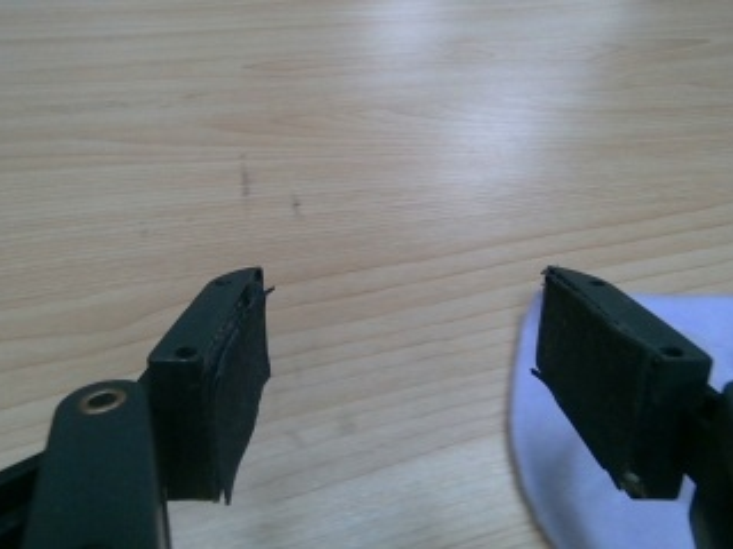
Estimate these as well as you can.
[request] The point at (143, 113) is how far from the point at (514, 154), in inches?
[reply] 7.4in or so.
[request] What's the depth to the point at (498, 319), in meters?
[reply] The point at (498, 319) sits about 0.187m away.
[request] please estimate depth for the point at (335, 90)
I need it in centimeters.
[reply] I'd say 27.4cm.
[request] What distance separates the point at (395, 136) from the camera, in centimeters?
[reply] Approximately 25.2cm.
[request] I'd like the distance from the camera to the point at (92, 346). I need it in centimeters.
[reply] That's 16.4cm.
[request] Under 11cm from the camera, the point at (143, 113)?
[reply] No.
